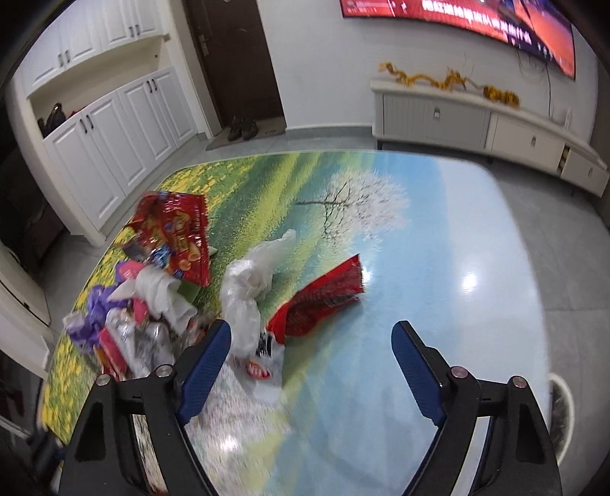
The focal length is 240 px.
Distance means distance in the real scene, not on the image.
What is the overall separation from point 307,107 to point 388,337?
1.559 meters

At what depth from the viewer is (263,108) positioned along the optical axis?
1875 millimetres

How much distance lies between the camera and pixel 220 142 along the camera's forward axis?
1.821 metres

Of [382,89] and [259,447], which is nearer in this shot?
[259,447]

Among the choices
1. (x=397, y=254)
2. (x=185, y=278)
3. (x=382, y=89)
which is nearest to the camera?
(x=185, y=278)

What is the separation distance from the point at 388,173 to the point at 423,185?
0.156ft

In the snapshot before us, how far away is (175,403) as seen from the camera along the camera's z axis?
56 millimetres

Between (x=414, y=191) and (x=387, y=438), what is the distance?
24.2 centimetres

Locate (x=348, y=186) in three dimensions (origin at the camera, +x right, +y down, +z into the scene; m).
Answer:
(0.045, -0.086, 0.265)

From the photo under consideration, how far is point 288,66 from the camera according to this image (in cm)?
107.6

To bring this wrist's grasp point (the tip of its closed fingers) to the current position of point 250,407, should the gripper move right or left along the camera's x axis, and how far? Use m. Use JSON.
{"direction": "left", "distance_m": 0.042}

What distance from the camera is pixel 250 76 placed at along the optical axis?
1.616 m

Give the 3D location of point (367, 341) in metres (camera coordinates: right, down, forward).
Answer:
(0.040, 0.057, 0.154)

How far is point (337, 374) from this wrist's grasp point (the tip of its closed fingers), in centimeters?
4.5

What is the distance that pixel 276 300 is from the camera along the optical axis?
0.187m

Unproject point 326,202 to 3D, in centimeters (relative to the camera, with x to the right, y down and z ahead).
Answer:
(1.7, -6.3, 25.3)

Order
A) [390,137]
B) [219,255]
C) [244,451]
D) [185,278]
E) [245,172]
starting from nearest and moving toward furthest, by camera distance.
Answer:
[244,451], [185,278], [219,255], [245,172], [390,137]

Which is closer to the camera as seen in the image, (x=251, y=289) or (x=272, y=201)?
(x=251, y=289)

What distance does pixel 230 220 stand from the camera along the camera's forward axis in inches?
10.40

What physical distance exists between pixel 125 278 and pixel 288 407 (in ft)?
0.630

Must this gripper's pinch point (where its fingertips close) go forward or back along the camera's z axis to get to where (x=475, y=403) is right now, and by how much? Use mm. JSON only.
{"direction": "back", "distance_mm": 79}

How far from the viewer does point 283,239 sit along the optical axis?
0.197 meters

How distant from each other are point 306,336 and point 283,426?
0.068 m

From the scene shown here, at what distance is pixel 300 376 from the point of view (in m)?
0.145

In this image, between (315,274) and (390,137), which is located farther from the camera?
(390,137)

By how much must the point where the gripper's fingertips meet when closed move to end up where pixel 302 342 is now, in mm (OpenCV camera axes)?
(-7, 22, 32)

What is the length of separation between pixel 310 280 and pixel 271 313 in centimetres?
4.2
